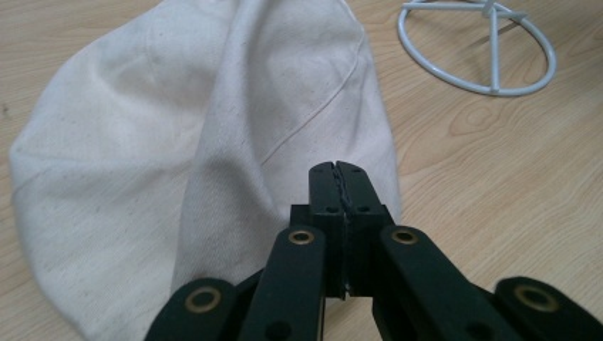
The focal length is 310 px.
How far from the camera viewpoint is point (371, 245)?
0.254 feet

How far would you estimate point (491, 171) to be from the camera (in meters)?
0.196

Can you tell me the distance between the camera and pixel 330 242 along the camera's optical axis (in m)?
0.080

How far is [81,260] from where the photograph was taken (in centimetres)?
12.8

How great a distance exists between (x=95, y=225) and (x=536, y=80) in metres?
0.320

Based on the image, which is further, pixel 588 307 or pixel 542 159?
pixel 542 159

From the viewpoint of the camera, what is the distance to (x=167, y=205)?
6.28 inches

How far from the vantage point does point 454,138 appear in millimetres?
207

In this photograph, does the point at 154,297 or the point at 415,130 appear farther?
the point at 415,130

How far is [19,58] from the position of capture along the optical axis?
212mm

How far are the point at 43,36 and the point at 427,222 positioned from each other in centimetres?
29.6

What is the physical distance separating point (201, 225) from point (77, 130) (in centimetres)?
10.7

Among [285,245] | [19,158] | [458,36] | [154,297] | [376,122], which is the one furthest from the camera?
[458,36]

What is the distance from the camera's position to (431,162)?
196 millimetres

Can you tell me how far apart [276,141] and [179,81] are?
0.223 ft

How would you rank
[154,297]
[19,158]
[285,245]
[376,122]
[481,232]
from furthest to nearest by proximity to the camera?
[376,122] > [481,232] > [19,158] > [154,297] > [285,245]

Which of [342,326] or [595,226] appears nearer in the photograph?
[342,326]

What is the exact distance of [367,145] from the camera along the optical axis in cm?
18.8

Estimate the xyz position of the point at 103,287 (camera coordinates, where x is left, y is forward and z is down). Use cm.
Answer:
(7.9, 12.3, 4.7)

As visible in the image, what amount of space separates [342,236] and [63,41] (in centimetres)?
26.0

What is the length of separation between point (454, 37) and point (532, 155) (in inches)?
4.91

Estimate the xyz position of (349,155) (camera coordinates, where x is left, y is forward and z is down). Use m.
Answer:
(-0.029, 0.185, -0.009)

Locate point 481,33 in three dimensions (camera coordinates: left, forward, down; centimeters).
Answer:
(-16.3, 27.4, -12.3)
